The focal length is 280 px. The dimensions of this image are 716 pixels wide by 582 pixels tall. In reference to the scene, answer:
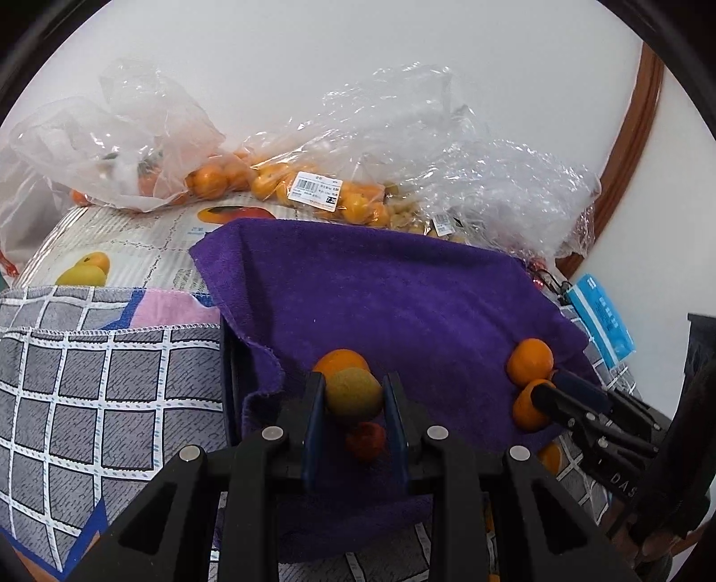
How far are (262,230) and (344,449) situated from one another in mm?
157

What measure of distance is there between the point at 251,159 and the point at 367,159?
140 millimetres

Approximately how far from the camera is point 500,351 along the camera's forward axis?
223 mm

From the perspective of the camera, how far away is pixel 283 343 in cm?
16.6

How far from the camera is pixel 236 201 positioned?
0.275m

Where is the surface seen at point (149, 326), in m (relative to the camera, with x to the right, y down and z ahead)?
(-0.131, 0.009, 0.140)

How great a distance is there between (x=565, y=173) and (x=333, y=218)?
26.9cm

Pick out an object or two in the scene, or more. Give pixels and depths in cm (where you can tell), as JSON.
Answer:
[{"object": "yellow-green fruit", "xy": [354, 396], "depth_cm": 11.0}, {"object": "orange", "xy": [338, 361], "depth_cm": 13.6}, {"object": "grey checked cloth", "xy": [90, 394]}, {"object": "small red fruit", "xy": [366, 441], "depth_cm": 11.9}, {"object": "purple towel", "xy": [381, 296], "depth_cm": 22.5}]

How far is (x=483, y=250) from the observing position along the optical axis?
0.965 ft

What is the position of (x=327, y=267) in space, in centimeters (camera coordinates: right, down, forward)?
(-2.1, -3.6, 22.1)

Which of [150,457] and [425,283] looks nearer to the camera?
[150,457]

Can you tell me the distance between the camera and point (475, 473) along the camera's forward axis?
5.8 cm

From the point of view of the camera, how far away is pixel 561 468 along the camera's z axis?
156mm

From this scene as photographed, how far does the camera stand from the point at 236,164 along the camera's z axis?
0.274 metres

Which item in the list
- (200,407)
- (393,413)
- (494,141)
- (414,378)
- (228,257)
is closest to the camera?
(393,413)

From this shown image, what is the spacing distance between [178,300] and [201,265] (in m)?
0.033

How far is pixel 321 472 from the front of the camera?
0.117 metres

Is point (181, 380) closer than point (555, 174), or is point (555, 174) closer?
point (181, 380)
